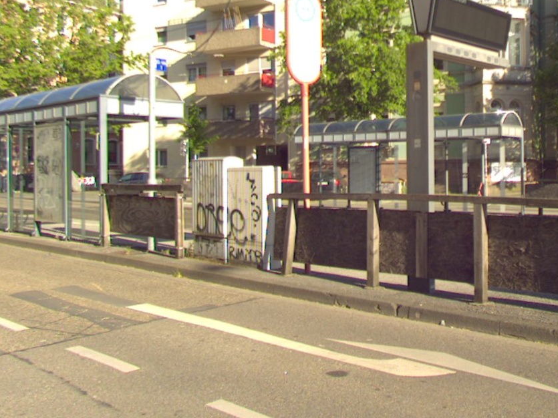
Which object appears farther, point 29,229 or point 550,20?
point 550,20

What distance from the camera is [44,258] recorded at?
11979 millimetres

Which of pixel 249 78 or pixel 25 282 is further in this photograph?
pixel 249 78

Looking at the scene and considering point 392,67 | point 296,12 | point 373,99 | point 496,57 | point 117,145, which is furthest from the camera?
point 117,145

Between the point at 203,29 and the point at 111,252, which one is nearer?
the point at 111,252

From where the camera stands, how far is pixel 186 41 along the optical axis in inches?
1806

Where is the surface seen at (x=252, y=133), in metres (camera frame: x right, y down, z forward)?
(-1.45, -4.48, 40.80)

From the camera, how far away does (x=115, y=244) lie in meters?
12.8

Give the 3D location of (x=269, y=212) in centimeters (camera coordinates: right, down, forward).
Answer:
(-9, 3, 889)

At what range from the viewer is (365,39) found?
32.3 metres

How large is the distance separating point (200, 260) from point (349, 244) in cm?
291

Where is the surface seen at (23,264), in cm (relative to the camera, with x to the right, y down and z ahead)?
(-397, 83, 1132)

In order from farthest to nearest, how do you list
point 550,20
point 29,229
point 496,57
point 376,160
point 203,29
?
point 203,29
point 550,20
point 376,160
point 29,229
point 496,57

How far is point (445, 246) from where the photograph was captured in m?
6.67

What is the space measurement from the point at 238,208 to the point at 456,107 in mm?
27783

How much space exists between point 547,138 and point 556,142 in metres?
0.54

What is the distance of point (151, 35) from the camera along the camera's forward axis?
4751 cm

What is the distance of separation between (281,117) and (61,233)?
20196 millimetres

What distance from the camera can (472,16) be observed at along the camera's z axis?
7.29 m

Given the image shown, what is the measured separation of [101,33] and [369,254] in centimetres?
4745

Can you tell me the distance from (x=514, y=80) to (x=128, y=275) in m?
28.3

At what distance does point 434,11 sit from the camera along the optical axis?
22.6 ft

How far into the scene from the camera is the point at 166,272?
31.2 ft
